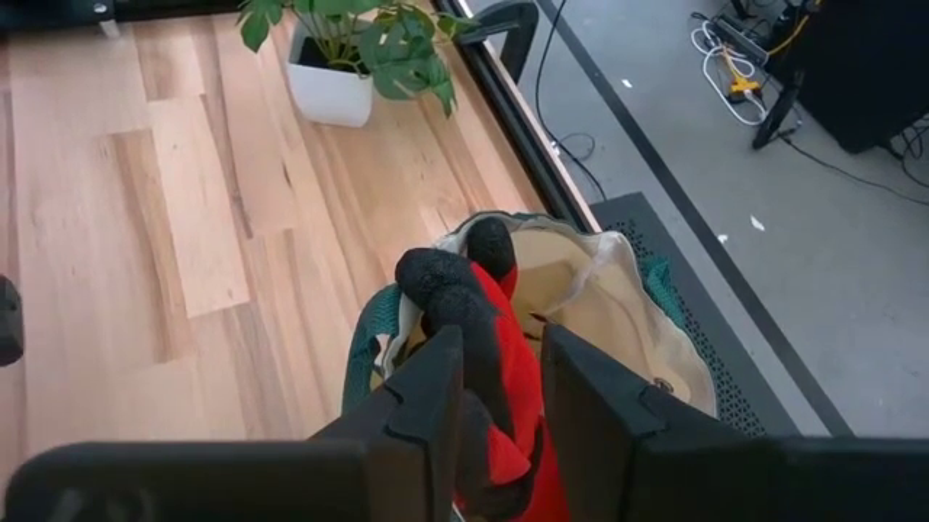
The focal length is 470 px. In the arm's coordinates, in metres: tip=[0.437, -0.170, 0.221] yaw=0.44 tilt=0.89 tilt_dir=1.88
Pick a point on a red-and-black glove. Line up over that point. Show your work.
Red-and-black glove: pixel (486, 361)
Where the gripper would land: (417, 464)
Error right in the image ~ 0.012 m
Error up in the image ~ 0.019 m
Image right, in the arm's axes = (cos(yaw), sin(yaw)) = (cos(0.44), sin(0.44)) = (0.905, 0.426)
Image up, in the arm's axes = (-sin(yaw), cos(yaw)) = (-0.426, 0.905)
Move = error right * image right + error up * image up = 0.012 * (0.905, 0.426) + 0.019 * (-0.426, 0.905) = (0.003, 0.022) m
Target = tip + move = (0.437, -0.170) + (0.003, 0.022) = (0.440, -0.148) m
Length of the move = sqrt(0.003**2 + 0.022**2) = 0.022 m
Already lined up (within 0.02 m)? 0.022 >= 0.02, so no
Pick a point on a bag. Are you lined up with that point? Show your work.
Bag: pixel (637, 326)
Where the gripper would land: (417, 464)
Error right in the image ~ 0.101 m
Error up in the image ~ 0.055 m
Image right, in the arm's axes = (cos(yaw), sin(yaw)) = (cos(0.44), sin(0.44)) = (0.905, 0.426)
Image up, in the arm's axes = (-sin(yaw), cos(yaw)) = (-0.426, 0.905)
Move = error right * image right + error up * image up = 0.101 * (0.905, 0.426) + 0.055 * (-0.426, 0.905) = (0.068, 0.093) m
Target = tip + move = (0.437, -0.170) + (0.068, 0.093) = (0.505, -0.077) m
Length of the move = sqrt(0.068**2 + 0.093**2) = 0.115 m
Lined up (within 0.02 m)? 0.115 >= 0.02, so no
